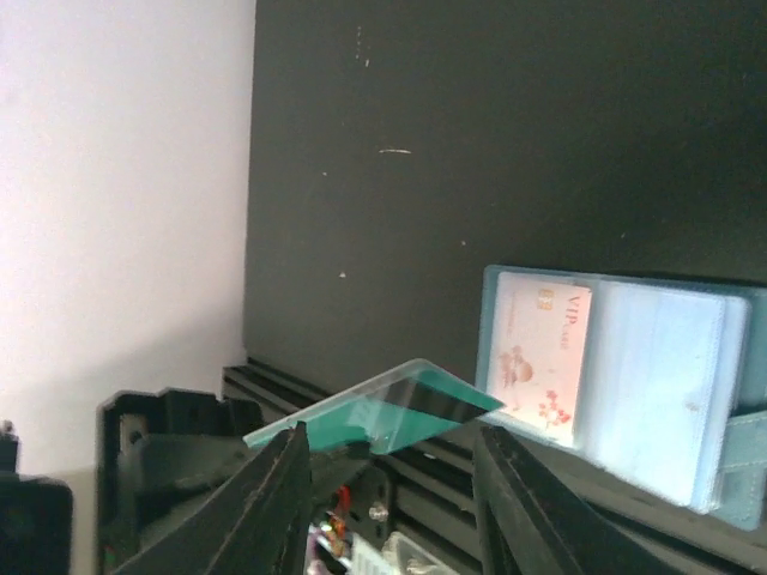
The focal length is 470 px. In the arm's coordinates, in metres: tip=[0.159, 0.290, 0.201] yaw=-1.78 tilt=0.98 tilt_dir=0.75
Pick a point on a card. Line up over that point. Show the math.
Card: pixel (542, 316)
Spot straight below the gripper: (702, 375)
Offset right in the picture ≈ -0.084 m
Offset up in the picture ≈ 0.025 m
Picture right, in the arm's axes = (cos(yaw), sin(yaw)) = (cos(-1.78), sin(-1.78)) = (-0.208, -0.978)
Picture up, in the arm's axes = (-sin(yaw), cos(yaw)) = (0.978, -0.208)
Move = offset right × picture right + offset up × picture up = -0.084 × (-0.208, -0.978) + 0.025 × (0.978, -0.208) = (0.042, 0.077) m
New position = tip + move = (0.159, 0.290) + (0.042, 0.077) = (0.201, 0.367) m
Length of the move = √(0.042² + 0.077²) = 0.088 m
Lined up before moving (within 0.02 m)? 0.088 ≥ 0.02, so no
